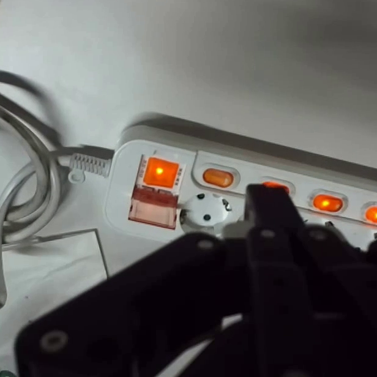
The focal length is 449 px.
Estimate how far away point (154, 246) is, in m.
0.376
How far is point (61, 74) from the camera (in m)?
0.323
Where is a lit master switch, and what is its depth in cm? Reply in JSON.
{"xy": [161, 172], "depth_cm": 31.3}
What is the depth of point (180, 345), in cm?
11.6
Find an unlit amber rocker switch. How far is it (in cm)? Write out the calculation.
Position in the image: (218, 178)
Edge pixels: (202, 174), (233, 181)
Size in the image = sqrt((233 - 202)^2 + (181 - 174)^2) = 32 px
Physical size: about 2.3 cm
Depth = focal length * physical size / size in the image = 449 * 2.3 / 32 = 32.3 cm
